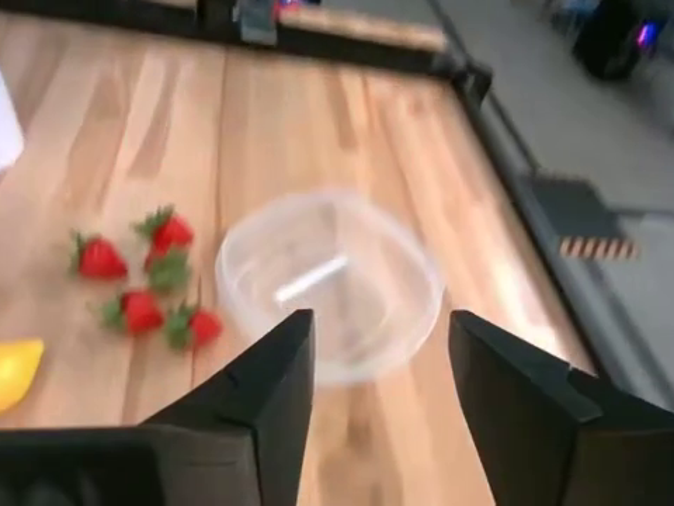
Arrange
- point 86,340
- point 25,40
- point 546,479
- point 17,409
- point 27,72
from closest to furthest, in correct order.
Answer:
point 546,479 → point 17,409 → point 86,340 → point 27,72 → point 25,40

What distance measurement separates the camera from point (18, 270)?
1.189 ft

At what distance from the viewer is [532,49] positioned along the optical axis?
10.139 ft

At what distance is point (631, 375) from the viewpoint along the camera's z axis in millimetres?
429

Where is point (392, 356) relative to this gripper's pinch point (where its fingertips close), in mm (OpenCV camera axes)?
(33, 69, 276)

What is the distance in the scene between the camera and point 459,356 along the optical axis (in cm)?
9.9

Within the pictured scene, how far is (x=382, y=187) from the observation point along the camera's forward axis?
52.5 cm

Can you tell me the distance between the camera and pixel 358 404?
354 mm

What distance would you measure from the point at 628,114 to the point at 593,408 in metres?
3.406

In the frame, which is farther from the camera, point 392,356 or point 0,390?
point 392,356

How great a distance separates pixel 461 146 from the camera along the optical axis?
0.616 m

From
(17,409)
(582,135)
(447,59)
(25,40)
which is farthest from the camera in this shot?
(582,135)

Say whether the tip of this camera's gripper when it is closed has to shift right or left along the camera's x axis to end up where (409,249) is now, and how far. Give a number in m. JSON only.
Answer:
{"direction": "right", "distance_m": 0.052}

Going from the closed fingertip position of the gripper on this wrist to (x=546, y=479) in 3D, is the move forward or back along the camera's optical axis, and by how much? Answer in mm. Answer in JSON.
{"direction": "back", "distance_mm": 43}

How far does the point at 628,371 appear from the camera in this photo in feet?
1.412

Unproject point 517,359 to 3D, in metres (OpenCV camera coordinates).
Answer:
(0.031, 0.018, 0.078)

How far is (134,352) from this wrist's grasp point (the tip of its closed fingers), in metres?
0.291

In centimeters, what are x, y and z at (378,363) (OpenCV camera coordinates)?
(3.5, 9.1, 37.8)

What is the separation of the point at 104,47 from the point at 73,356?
424 millimetres

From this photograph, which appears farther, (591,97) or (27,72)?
(591,97)

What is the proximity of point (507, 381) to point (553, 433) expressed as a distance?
14 mm

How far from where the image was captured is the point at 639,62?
2.998 metres

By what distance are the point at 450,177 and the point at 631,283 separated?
5.450ft

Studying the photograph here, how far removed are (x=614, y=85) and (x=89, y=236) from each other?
3.566 metres

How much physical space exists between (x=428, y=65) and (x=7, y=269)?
623 mm

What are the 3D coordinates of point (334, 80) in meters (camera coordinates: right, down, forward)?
(-0.002, -0.245, 0.650)

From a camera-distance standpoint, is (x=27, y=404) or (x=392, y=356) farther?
(x=392, y=356)
